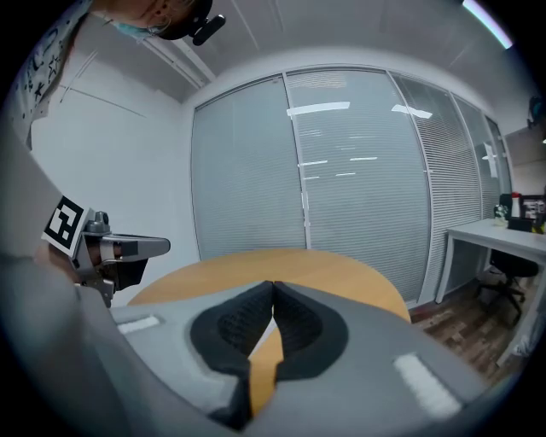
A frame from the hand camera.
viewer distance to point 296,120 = 895 mm.
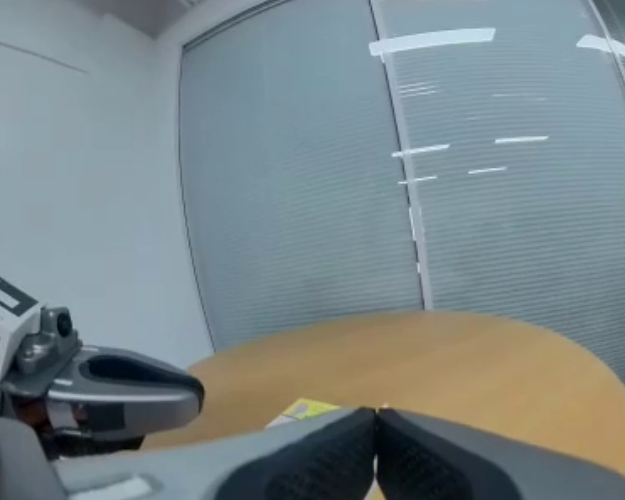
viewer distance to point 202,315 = 1294 mm.
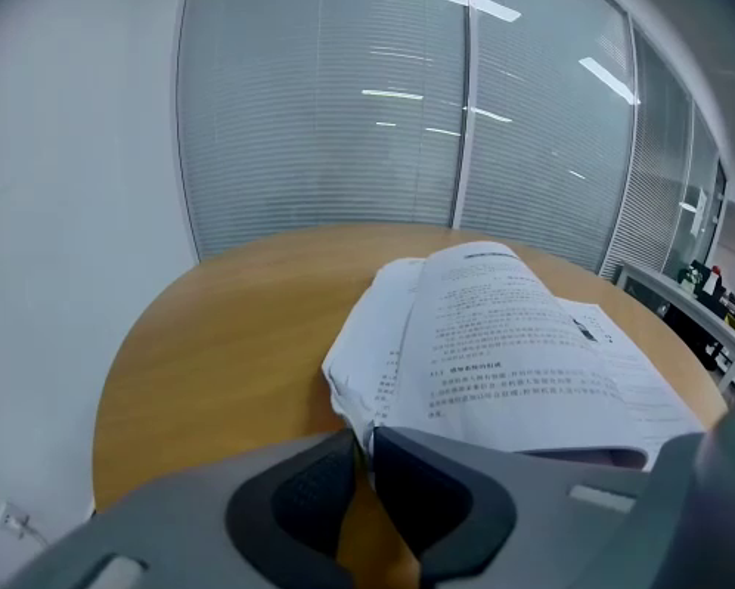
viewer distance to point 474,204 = 849 mm.
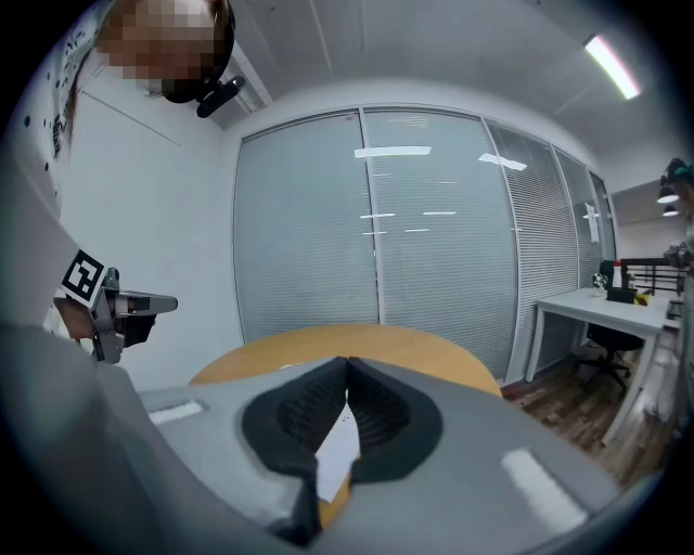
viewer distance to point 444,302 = 991 mm.
